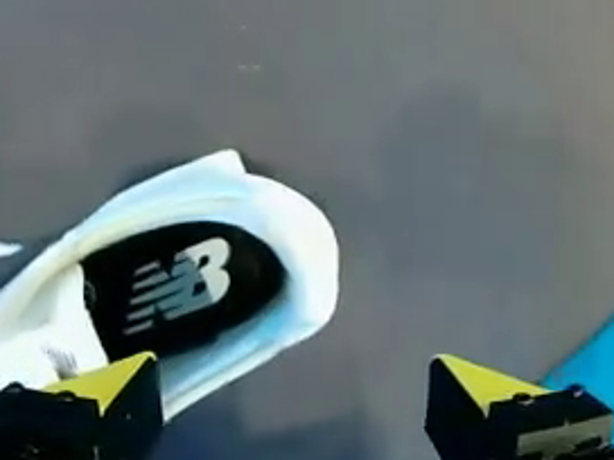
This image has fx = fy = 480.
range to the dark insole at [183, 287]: 20.7 cm
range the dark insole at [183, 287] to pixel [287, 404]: 11.2 cm
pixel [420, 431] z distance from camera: 30.4 cm
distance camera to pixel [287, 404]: 27.2 cm
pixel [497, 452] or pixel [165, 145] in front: Pixel [497, 452]
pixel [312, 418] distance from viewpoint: 27.8 cm
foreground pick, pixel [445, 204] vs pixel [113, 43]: Pixel [113, 43]
